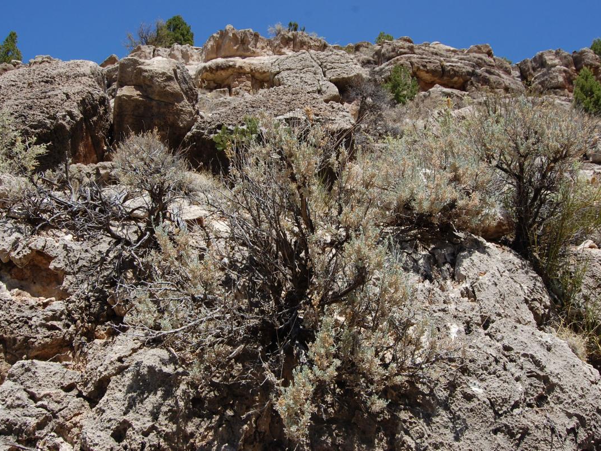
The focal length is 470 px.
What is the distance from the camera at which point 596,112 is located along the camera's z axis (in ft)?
41.4

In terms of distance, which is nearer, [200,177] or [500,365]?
[500,365]

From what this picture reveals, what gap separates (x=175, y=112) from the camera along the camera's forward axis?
303 inches

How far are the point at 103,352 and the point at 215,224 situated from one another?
1750 millimetres

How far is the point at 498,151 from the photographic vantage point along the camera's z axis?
5.14m

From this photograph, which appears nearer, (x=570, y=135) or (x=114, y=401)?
(x=114, y=401)

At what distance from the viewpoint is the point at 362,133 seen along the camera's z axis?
24.5 feet

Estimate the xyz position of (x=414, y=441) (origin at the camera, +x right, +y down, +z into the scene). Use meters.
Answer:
(0.72, 1.35, 2.95)

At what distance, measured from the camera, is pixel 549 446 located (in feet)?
10.0

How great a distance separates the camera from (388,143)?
6545mm

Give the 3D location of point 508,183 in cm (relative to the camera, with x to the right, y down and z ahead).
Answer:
(220, -44, 497)

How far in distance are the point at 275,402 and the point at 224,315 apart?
70cm

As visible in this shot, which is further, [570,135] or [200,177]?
[200,177]

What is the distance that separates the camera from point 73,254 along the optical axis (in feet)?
13.2

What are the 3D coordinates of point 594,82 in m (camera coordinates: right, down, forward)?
(9.05, -4.41, 14.50)

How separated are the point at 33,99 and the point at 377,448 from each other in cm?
659

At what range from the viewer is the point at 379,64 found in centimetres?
1823

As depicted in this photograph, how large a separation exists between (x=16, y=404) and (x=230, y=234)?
1.85 metres

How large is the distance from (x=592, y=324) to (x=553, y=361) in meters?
0.90

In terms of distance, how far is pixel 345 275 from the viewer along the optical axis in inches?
131

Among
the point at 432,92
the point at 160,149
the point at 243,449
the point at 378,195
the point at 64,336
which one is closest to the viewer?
the point at 243,449

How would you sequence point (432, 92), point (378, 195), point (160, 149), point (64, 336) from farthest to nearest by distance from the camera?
point (432, 92) > point (160, 149) > point (378, 195) > point (64, 336)

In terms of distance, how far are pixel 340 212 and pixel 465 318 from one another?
1266mm
